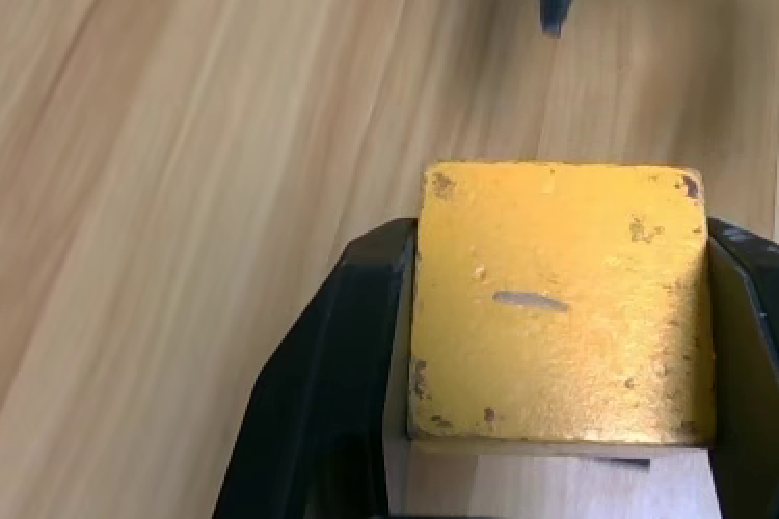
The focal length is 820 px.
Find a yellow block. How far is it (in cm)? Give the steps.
Location: (563, 335)
Opposite edges: (561, 165), (561, 449)
Apparent size = 449 − 165 = 284 px
Actual size ≈ 3.7 cm
Depth = focal length × actual size ÷ apparent size = 820 × 3.7 ÷ 284 = 10.7 cm
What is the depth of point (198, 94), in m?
0.278
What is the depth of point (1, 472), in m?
0.227
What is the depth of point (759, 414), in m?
0.087
